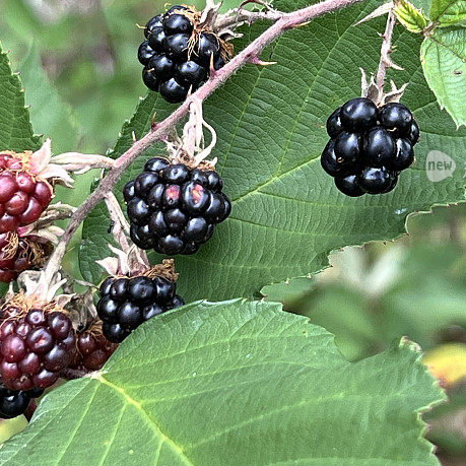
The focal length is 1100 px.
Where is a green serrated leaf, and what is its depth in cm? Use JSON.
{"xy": [292, 148], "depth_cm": 23.4}
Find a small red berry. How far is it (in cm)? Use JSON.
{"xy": [29, 345], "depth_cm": 20.5}
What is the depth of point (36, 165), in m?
0.22
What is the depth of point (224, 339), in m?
0.20
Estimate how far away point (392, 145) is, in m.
0.21
